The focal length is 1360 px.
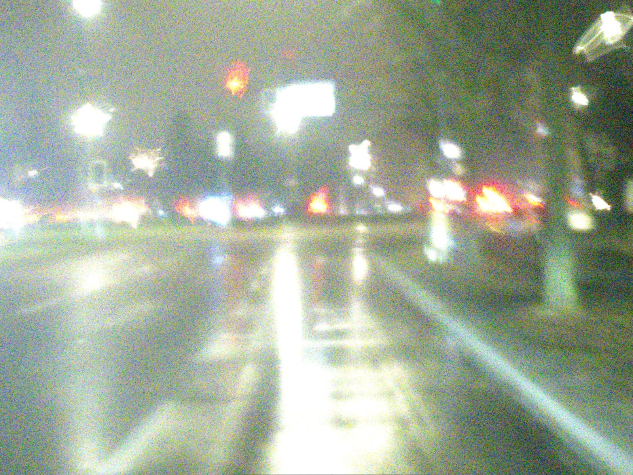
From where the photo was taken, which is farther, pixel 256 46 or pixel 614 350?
pixel 256 46

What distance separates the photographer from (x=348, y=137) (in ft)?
177

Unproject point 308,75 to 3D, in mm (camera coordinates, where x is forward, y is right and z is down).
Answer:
(53686, -312, -6398)

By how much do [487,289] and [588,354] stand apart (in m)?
11.3

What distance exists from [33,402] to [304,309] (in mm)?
43203

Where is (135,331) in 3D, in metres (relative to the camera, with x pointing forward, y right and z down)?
(17.93, -2.39, 1.23)

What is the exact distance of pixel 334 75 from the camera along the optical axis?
5372 centimetres

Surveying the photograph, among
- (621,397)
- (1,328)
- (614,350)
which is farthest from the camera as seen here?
(1,328)

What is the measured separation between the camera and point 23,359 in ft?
48.5

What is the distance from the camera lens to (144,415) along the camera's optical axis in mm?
10637

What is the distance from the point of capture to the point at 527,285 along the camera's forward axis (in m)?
25.8

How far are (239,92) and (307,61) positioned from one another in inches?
116

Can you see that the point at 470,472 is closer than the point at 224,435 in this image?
Yes

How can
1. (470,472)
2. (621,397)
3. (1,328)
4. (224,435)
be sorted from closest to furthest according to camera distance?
(470,472) < (224,435) < (621,397) < (1,328)

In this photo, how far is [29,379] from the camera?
12.6 metres

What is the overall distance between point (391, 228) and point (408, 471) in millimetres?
45601

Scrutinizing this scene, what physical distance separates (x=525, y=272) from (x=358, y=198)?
24450mm

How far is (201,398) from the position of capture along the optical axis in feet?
38.3

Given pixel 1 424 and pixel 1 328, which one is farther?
pixel 1 328

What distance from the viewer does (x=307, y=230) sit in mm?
54065

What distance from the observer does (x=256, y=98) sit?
176ft

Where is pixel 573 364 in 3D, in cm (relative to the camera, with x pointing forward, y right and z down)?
(1263, 240, 117)

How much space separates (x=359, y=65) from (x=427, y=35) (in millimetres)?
25333
